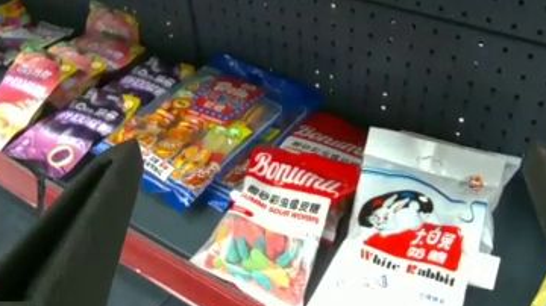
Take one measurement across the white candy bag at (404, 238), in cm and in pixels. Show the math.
Physical size: about 13.9 cm
Endpoints: (350, 224), (496, 262)
Apparent size = sqrt((496 - 350)^2 + (262 - 224)^2) = 151 px
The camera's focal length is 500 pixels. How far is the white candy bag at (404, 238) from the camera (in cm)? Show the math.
Distance = focal length * physical size / apparent size = 500 * 13.9 / 151 = 46.0 cm
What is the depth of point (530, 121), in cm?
53.3
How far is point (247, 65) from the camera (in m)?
0.670
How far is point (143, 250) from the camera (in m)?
0.539
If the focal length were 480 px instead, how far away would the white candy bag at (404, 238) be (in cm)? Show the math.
Distance = focal length * physical size / apparent size = 480 * 13.9 / 151 = 44.2 cm
